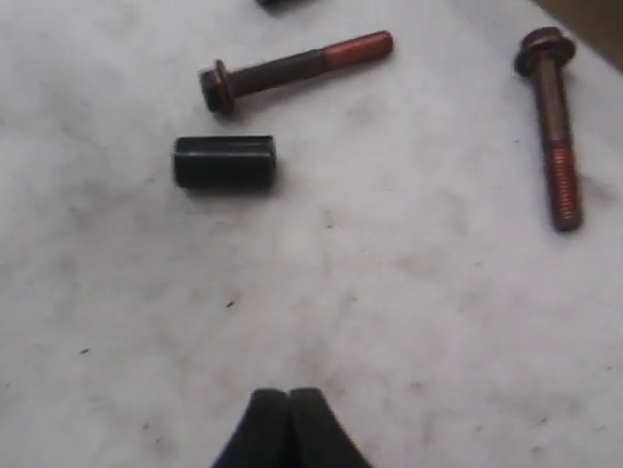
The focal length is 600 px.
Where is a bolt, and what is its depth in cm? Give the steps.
Position in the image: (545, 52)
Endpoints: (544, 28), (552, 221)
Apparent size = √((552 - 544)² + (221 - 28)²) = 193 px
Physical size ≈ 7.0 cm
Distance from the camera = focal length × physical size / apparent size = 600 × 7.0 / 193 = 21.8 cm
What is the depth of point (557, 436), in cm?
17.6
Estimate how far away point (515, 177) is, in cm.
21.0
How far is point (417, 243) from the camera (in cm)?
20.3
